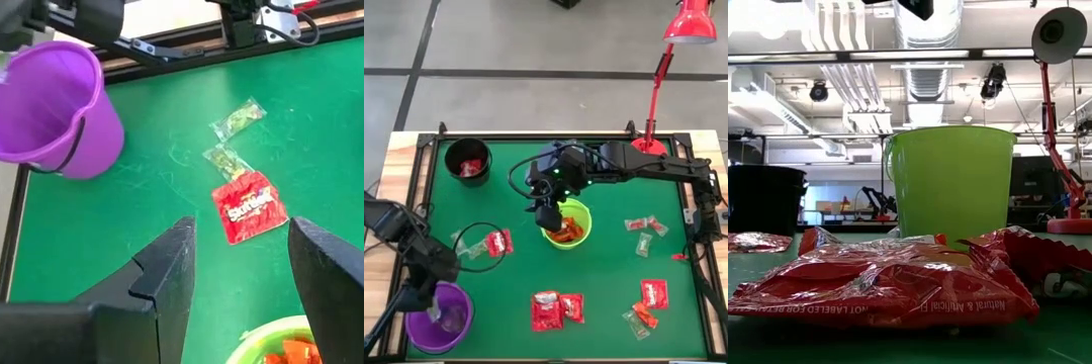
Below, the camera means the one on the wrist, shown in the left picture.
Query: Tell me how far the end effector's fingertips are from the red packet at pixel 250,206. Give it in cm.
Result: 30.4 cm
